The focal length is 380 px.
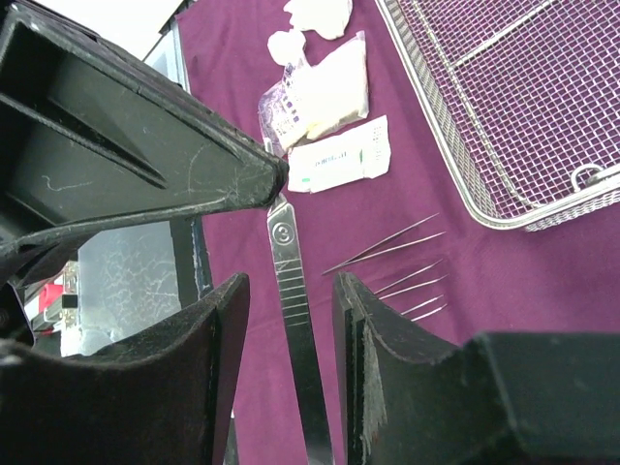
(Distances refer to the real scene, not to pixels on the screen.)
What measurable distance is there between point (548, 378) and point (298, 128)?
1.336 feet

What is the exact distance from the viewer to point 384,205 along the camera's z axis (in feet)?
1.184

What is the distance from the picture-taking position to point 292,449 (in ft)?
1.269

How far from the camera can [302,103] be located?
0.407 meters

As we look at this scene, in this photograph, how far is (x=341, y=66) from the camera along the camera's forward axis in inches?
15.51

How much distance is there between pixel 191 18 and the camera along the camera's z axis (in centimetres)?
65.5

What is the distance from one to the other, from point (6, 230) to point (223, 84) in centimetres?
49.7

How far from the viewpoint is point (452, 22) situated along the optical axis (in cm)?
34.4

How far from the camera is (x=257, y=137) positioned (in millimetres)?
493

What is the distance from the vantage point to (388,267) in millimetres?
346

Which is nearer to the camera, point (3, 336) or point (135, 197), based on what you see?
point (135, 197)

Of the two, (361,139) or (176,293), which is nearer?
(361,139)

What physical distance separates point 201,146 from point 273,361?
34.9cm

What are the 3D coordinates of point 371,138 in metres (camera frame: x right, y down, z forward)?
(0.060, -0.097, 0.377)

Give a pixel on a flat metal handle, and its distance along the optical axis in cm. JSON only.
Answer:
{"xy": [308, 368], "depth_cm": 12.2}

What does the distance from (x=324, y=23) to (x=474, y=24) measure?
17.3 centimetres

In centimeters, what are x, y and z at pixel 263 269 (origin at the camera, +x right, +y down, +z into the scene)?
(-5.5, 4.0, 45.0)

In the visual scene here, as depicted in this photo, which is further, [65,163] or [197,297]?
[197,297]
